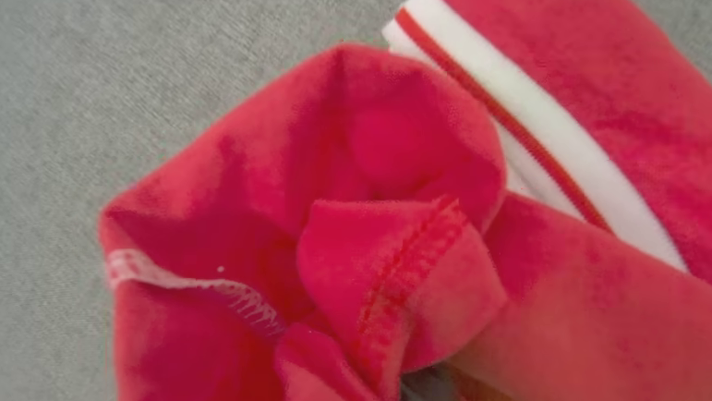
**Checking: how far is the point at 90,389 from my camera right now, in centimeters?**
roughly 16.3 cm

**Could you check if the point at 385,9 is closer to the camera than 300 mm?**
yes

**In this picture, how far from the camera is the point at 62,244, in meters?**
roughly 0.167 m

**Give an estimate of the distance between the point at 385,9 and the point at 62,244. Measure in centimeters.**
roughly 14.0 cm

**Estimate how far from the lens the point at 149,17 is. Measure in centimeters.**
roughly 16.2 cm

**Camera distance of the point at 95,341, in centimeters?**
roughly 16.2 cm

